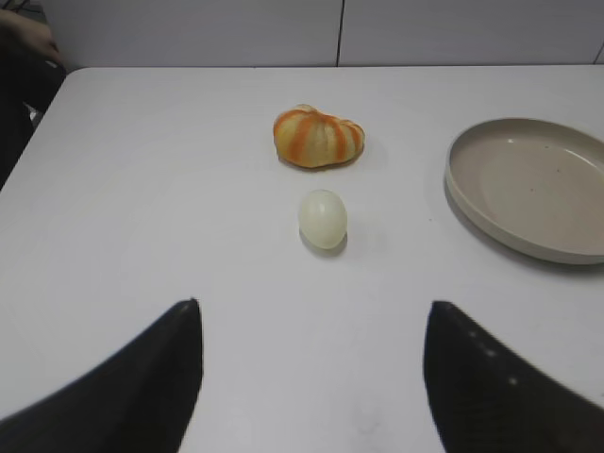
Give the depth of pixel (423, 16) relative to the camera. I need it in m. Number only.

0.65

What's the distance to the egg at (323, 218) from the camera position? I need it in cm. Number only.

43

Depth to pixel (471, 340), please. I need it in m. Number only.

0.10

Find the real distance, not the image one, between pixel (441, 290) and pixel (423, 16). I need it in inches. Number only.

16

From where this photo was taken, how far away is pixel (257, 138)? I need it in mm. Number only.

578

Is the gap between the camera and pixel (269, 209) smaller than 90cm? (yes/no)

Yes.

